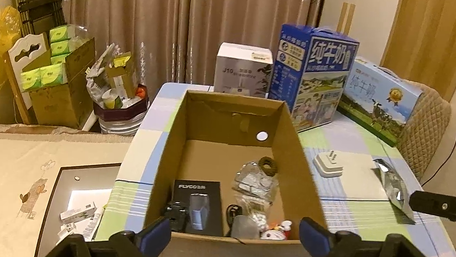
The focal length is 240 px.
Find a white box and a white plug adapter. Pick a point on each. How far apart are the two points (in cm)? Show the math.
White box: at (243, 67), depth ~ 53.5 cm
White plug adapter: at (329, 163), depth ~ 52.3 cm
Difference in the image plane ~ 30.2 cm
Depth difference = 53.5 - 52.3 = 1.2 cm
Total distance = sqrt(difference in the image plane**2 + depth difference**2) = sqrt(30.2**2 + 1.2**2) = 30.2 cm
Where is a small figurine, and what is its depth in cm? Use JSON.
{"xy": [279, 228], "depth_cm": 36.9}
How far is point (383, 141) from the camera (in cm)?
69.0
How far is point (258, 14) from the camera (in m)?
1.311
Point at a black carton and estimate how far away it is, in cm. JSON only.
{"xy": [199, 206], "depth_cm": 36.4}
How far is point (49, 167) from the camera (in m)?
0.757
